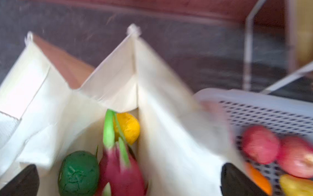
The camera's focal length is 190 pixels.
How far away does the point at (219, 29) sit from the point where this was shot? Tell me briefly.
Roughly 472 millimetres.
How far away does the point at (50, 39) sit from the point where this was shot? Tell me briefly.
Roughly 450 millimetres.
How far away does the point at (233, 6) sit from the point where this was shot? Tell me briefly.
Roughly 449 millimetres.
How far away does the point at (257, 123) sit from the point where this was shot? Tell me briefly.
Roughly 377 millimetres.
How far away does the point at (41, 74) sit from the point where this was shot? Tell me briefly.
Roughly 180 millimetres.
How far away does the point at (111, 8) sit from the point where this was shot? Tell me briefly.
Roughly 479 millimetres.
